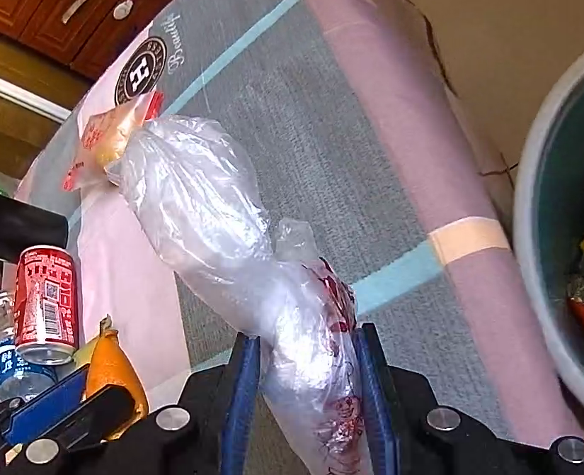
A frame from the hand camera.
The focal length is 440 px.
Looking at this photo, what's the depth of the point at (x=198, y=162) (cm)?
10.5 centimetres.
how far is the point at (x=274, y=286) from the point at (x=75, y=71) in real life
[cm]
162.3 centimetres.
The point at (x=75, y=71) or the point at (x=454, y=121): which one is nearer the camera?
The point at (x=454, y=121).
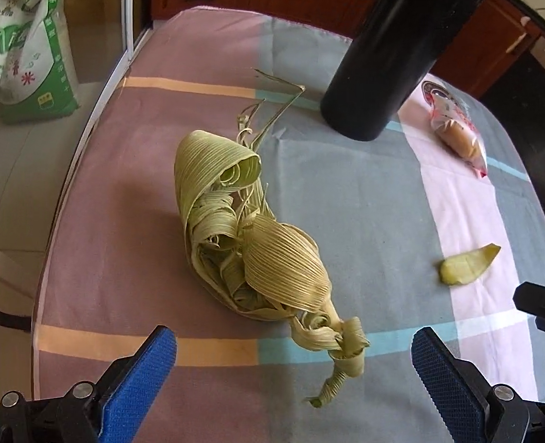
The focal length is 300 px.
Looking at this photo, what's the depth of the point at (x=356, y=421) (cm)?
14.1 centimetres.
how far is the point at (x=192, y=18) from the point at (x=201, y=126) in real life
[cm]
20.6 centimetres.
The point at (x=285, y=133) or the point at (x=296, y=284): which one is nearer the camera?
The point at (x=296, y=284).
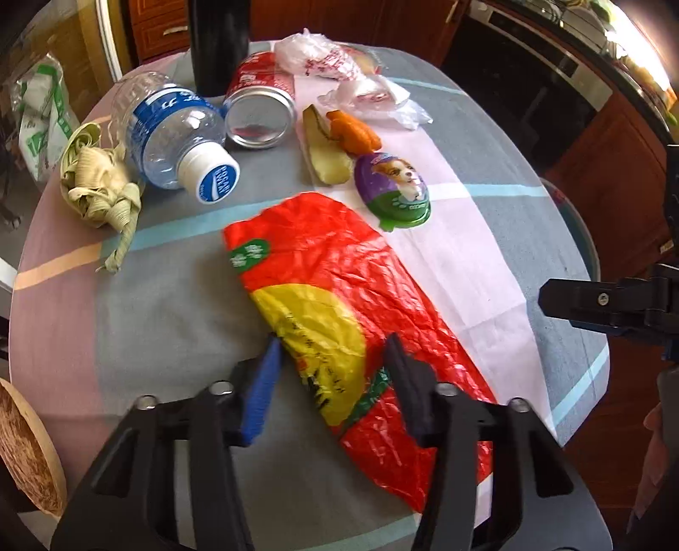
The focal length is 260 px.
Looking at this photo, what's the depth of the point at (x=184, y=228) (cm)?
14.3 centimetres.
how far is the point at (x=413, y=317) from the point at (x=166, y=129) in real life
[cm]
16.4 centimetres.
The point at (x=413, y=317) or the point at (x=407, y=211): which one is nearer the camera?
The point at (x=413, y=317).
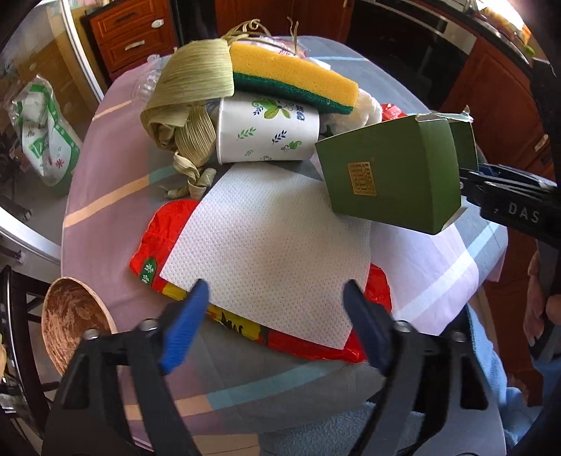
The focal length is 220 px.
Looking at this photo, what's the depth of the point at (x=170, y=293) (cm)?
12.7 centimetres.
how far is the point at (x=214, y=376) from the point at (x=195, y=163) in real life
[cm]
15.4 centimetres.
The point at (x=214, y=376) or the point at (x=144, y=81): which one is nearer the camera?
The point at (x=214, y=376).
